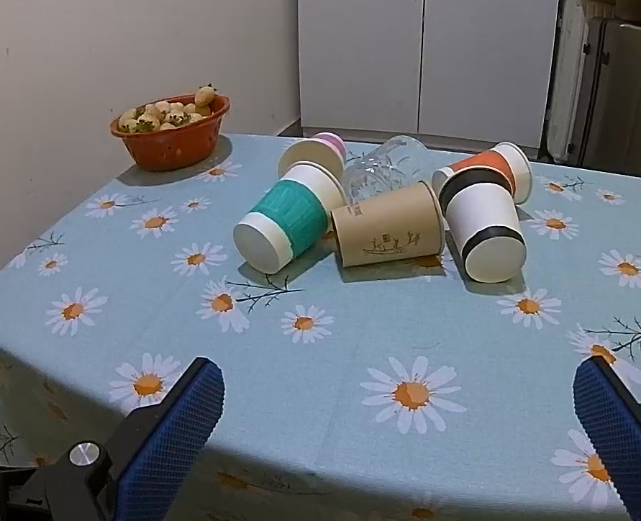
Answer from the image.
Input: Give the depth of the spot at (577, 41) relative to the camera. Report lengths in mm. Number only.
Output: 1160
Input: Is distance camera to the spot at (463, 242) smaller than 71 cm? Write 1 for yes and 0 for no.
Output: 1
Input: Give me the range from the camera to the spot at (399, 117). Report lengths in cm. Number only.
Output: 171.0
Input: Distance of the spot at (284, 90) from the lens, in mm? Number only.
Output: 1722
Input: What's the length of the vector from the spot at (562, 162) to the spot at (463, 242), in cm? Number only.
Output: 130.4
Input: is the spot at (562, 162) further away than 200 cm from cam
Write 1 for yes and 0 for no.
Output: 0
